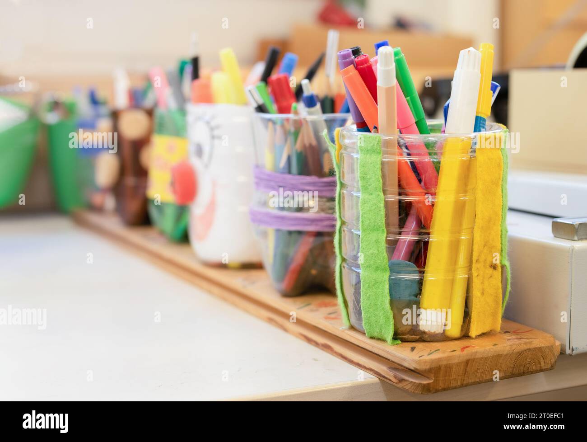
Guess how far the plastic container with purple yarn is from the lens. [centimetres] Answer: 65.6 centimetres
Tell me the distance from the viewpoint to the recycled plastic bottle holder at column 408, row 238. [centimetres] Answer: 54.7 centimetres
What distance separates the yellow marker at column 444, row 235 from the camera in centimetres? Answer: 54.4 centimetres
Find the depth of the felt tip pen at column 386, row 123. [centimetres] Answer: 54.2 centimetres
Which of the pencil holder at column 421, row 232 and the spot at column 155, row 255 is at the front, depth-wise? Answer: the pencil holder at column 421, row 232
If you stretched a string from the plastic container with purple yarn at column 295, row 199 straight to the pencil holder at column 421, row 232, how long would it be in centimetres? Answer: 12.8 centimetres
